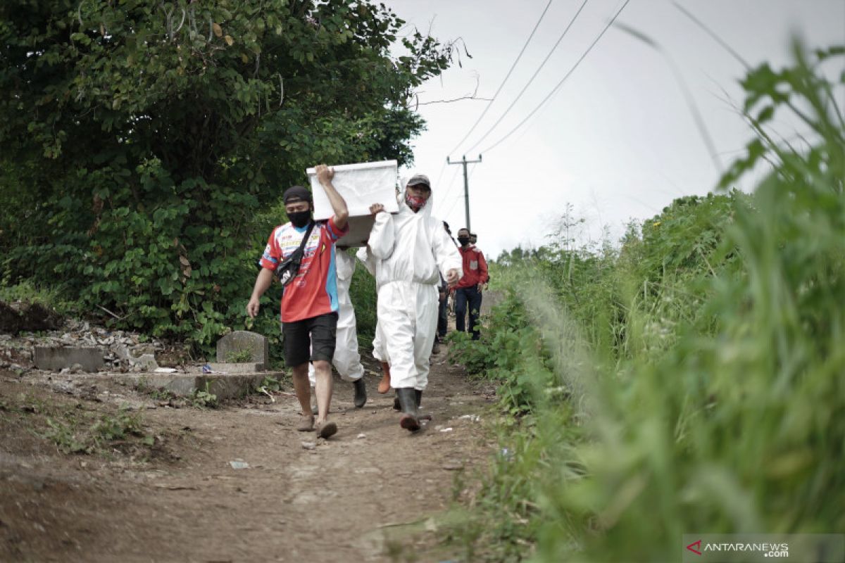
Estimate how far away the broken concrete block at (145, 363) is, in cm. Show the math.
Edge pixels: (132, 362), (157, 362)
Physical size ≈ 26.4 cm
Apparent size = 157 - 132 = 25 px
Focal length ≈ 790 px
Depth = focal length × physical size / apparent size = 790 × 26.4 / 25 = 834.2 cm
